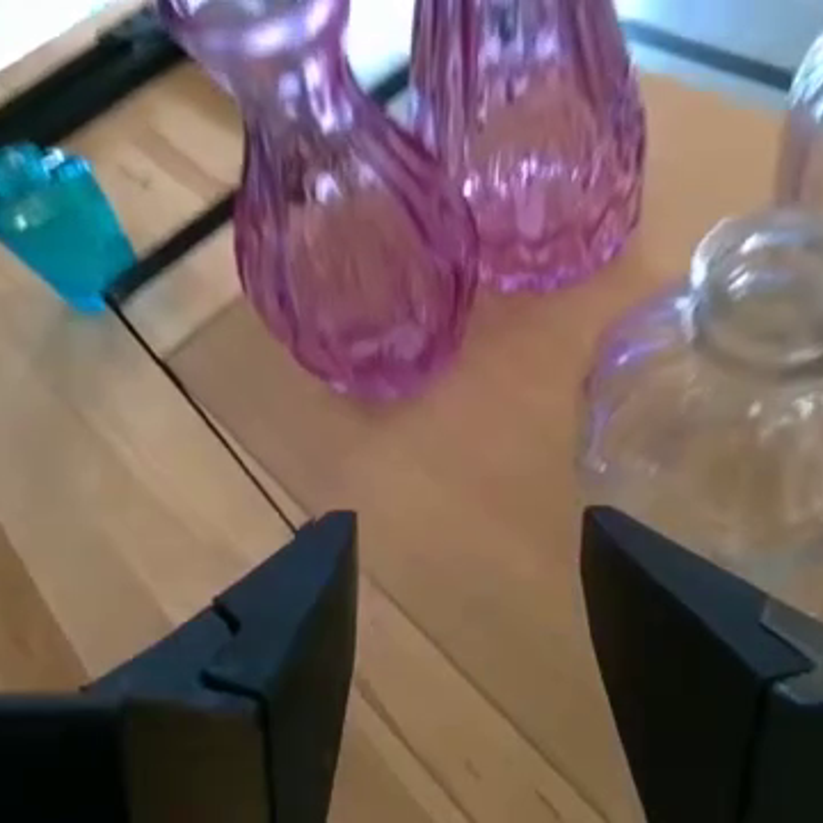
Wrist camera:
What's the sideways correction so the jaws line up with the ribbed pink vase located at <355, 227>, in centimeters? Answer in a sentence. The lateral offset of the ribbed pink vase located at <355, 227> from the gripper fingertips is 2.1 centimeters to the left.
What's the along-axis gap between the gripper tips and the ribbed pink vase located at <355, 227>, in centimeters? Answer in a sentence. Looking down the gripper's axis, the fingertips are behind the ribbed pink vase located at <355, 227> by 7.5 centimeters.
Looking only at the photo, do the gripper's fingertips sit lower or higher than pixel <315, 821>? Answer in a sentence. In the photo, the gripper's fingertips appear higher than pixel <315, 821>.
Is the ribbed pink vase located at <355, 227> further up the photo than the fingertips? Yes.
